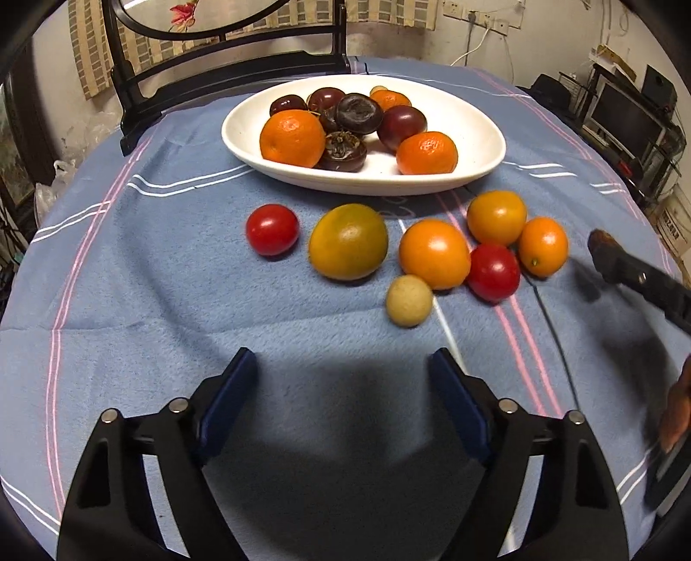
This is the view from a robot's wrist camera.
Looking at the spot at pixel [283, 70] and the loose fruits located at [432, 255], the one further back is the spot at pixel [283, 70].
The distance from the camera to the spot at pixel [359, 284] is 0.139 metres.
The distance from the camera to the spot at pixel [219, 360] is 0.114 metres.
